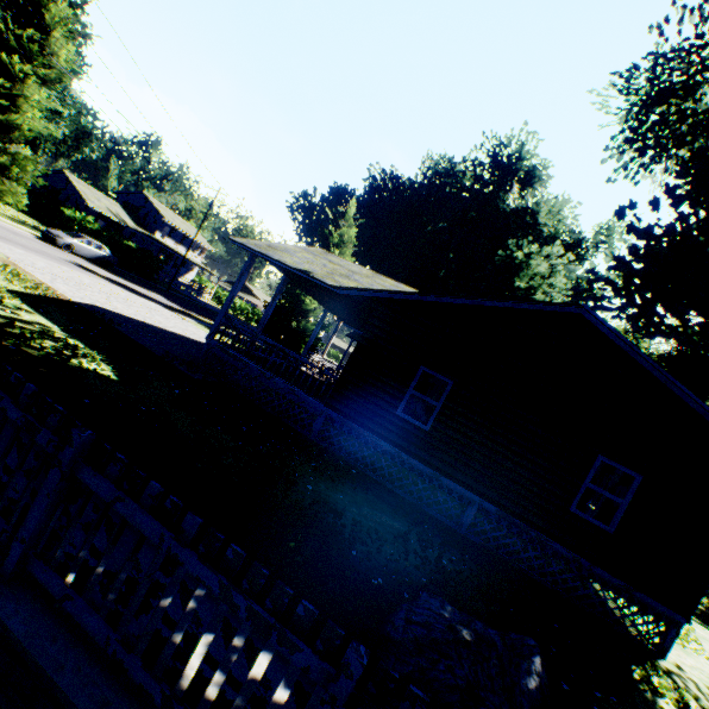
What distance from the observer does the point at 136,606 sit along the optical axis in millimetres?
4396

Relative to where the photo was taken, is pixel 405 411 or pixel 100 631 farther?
pixel 405 411

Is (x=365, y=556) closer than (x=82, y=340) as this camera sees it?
Yes

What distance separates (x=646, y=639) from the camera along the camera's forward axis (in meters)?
9.30

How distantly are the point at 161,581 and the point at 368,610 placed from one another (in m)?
3.76

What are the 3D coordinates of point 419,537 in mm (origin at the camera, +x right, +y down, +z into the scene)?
(1423, 3987, 8213)

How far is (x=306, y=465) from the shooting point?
9.08 meters

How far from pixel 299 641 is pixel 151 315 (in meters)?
19.8

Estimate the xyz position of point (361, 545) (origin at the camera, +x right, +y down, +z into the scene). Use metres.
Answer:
(0.12, 3.31, 6.52)

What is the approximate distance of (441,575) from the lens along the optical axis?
6895 millimetres

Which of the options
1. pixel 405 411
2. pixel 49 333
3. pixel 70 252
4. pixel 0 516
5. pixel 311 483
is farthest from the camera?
pixel 70 252

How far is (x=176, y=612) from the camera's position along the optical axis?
2.51 metres

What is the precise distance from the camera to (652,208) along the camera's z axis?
13.7m

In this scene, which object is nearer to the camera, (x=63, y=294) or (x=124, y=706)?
(x=124, y=706)

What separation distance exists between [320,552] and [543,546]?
6921 mm

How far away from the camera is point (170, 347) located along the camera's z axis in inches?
553

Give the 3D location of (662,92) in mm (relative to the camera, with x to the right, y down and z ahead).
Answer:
(11057, -9409, 13976)

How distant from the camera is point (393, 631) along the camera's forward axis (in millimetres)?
5046

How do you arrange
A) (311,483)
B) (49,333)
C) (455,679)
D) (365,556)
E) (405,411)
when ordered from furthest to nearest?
(405,411)
(49,333)
(311,483)
(365,556)
(455,679)

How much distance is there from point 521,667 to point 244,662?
467cm

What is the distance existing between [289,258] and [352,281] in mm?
2306

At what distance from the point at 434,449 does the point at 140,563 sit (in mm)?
8953

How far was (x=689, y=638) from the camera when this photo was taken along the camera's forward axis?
38.4 ft
